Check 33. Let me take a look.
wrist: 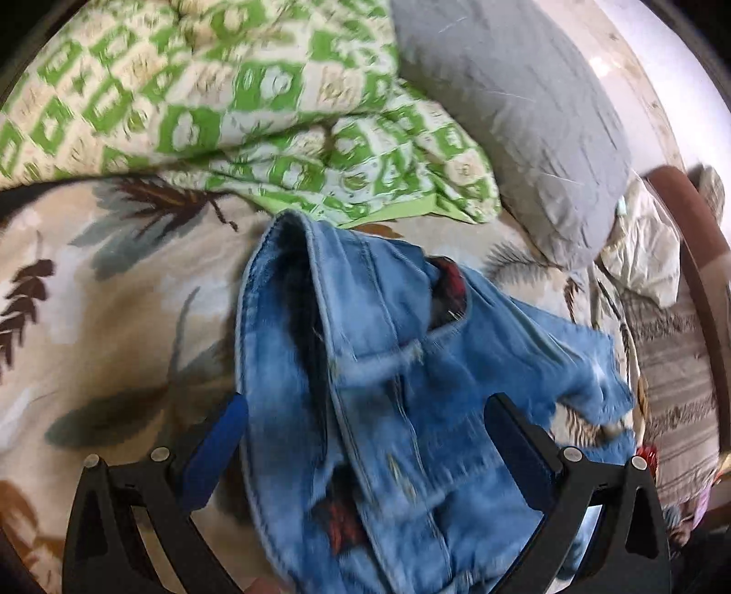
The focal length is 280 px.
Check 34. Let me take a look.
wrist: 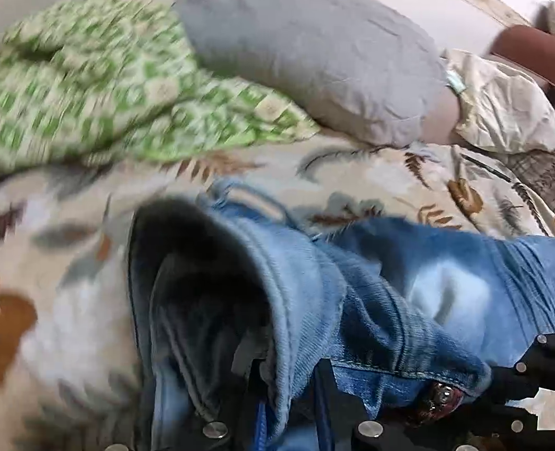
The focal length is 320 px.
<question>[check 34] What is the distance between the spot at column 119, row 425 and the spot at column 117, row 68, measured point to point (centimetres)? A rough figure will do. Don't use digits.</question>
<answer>Forty-four centimetres</answer>
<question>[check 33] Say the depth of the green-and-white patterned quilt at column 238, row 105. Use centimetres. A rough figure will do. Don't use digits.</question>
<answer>Twelve centimetres</answer>
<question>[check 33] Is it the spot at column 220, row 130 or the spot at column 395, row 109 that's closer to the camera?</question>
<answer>The spot at column 220, row 130</answer>
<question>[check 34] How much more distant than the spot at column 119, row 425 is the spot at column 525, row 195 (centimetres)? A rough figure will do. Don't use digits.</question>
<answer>Forty-seven centimetres</answer>
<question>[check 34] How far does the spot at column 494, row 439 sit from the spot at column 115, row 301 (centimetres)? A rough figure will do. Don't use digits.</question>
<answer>Twenty-seven centimetres</answer>
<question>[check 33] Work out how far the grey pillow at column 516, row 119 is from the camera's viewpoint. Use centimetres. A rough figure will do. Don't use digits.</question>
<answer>Twenty-three centimetres</answer>
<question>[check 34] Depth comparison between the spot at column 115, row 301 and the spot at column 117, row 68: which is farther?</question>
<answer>The spot at column 117, row 68</answer>
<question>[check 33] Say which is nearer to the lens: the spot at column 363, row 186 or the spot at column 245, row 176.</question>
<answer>The spot at column 245, row 176</answer>
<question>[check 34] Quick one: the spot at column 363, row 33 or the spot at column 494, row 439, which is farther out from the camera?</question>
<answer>The spot at column 363, row 33</answer>
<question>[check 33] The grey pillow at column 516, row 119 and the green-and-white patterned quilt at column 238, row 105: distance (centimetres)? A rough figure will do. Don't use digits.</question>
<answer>Thirty centimetres</answer>
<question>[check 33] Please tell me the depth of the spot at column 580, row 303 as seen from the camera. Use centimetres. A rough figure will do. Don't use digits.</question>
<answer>Forty-six centimetres</answer>
